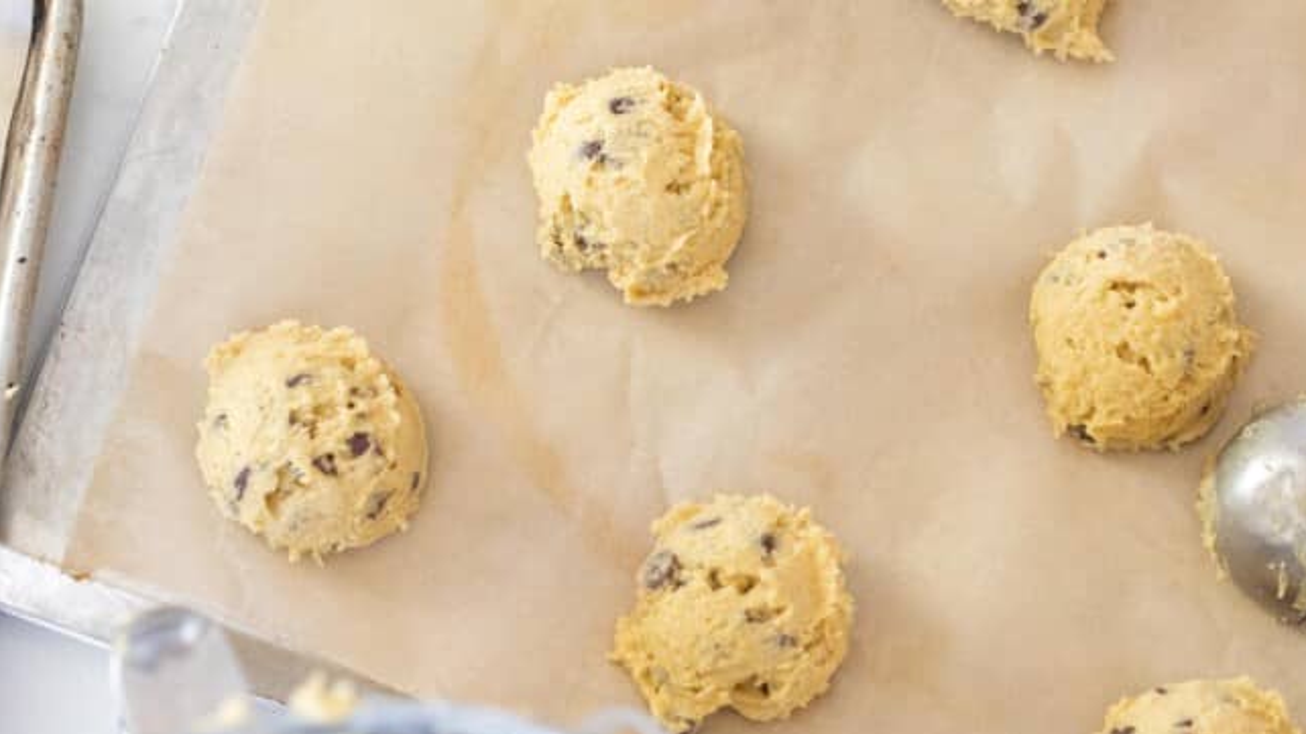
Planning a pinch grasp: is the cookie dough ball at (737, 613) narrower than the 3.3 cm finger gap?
No.
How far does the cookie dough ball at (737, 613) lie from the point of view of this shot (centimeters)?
55.1 cm.
